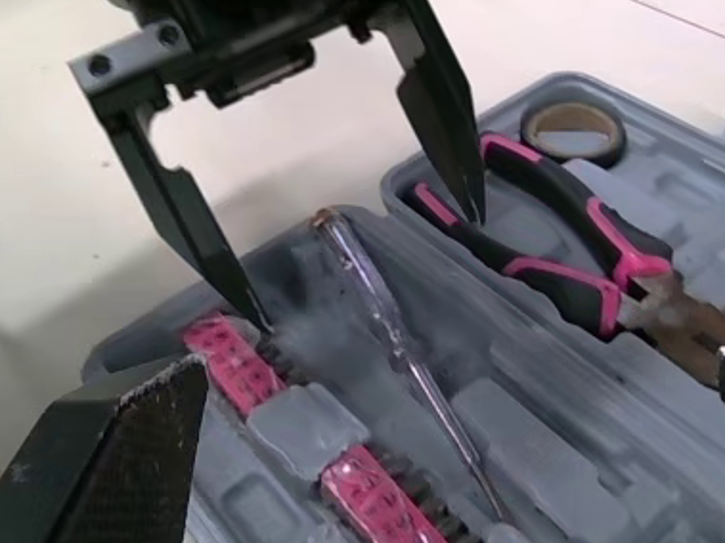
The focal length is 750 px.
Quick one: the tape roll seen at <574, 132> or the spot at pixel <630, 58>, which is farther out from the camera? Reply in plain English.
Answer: Of the spot at pixel <630, 58> and the tape roll seen at <574, 132>, the one sitting further away is the spot at pixel <630, 58>.
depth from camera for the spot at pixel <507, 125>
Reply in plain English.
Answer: Looking through the camera, the spot at pixel <507, 125> is about 13.0 in away.
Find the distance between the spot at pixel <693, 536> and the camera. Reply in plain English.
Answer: The estimated depth of the spot at pixel <693, 536> from the camera is 7.7 in.
